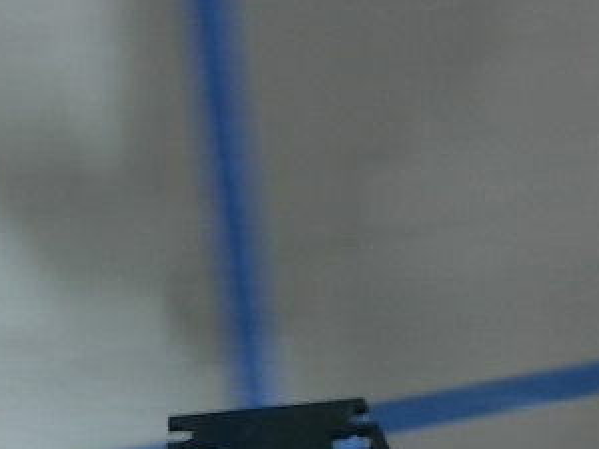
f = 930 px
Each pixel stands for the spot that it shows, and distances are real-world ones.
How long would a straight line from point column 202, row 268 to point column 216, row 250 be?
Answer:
0.6 cm
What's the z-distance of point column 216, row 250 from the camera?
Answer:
22.6 cm
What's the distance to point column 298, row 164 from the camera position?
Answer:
22.4 cm
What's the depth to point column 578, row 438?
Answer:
25.8 cm
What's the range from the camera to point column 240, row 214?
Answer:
22.4 cm
